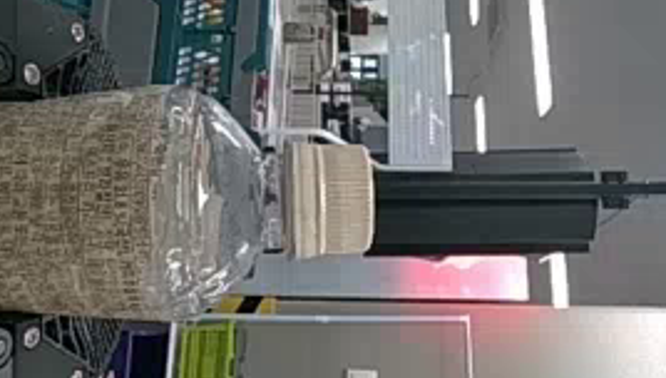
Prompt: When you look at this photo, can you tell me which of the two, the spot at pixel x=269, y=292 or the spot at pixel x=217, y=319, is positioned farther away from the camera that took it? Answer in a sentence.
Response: Of the spot at pixel x=269, y=292 and the spot at pixel x=217, y=319, the one farther from the camera is the spot at pixel x=269, y=292.

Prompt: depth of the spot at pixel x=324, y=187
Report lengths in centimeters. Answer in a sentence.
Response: The camera is separated from the spot at pixel x=324, y=187 by 15 cm.

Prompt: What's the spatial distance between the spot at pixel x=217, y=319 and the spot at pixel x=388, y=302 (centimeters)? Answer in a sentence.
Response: As the crow flies, the spot at pixel x=217, y=319 to the spot at pixel x=388, y=302 is 75 cm.

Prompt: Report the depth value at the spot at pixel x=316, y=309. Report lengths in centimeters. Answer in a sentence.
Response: From where the picture was taken, the spot at pixel x=316, y=309 is about 234 cm away.

